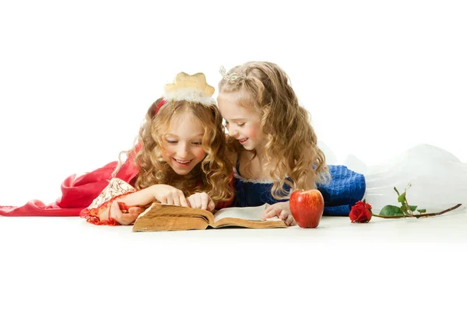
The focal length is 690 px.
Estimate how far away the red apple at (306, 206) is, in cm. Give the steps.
Edges: (306, 190), (306, 228)
Actual size ≈ 18.6 cm
Size in the image = 228 − 190 = 38 px
Distance from the camera = focal length × actual size / size in the image = 690 × 18.6 / 38 = 337.7 cm
